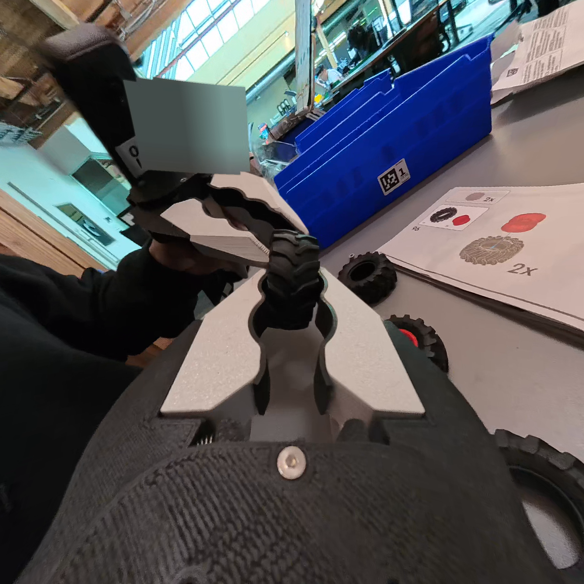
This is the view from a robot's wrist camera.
[request] The grey table at column 521, row 363 — depth in centimetres?
[reply] 13.8 cm.
[request] How far does the camera sit from the black knobbly tyre at column 293, row 278 in centimetres?
[reply] 11.6 cm.
[request] Is the spot at column 26, row 72 nearer to the point the photo was taken from than the spot at column 470, row 348? Answer yes or no.
[reply] No.
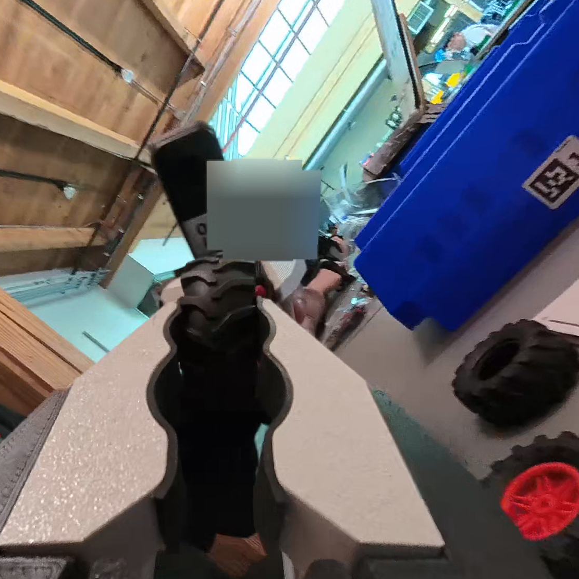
[request] The spot at column 57, row 554 — depth in centimetres?
[reply] 5.2 cm.
[request] How far does the camera sit from the spot at column 495, row 110 in centimetres?
[reply] 33.6 cm.
[request] Is the bare tire at column 515, row 373 nearer to the point the photo was taken from than the spot at column 155, row 413? Answer yes or no.
[reply] No.
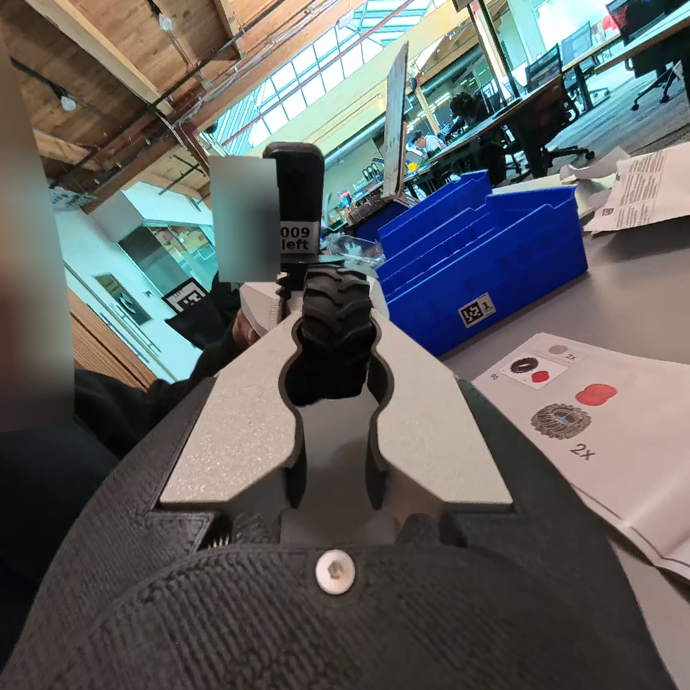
[request] The tire at column 336, row 331 — depth in centimetres?
[reply] 11.4 cm.
[request] How far does the camera sit from the spot at column 16, row 652 in centimetres?
[reply] 4.5 cm.
[request] Is the large blue bin at column 484, row 271 nearer to the point the photo was taken from than the spot at column 615, row 394? Answer yes or no.
[reply] No.
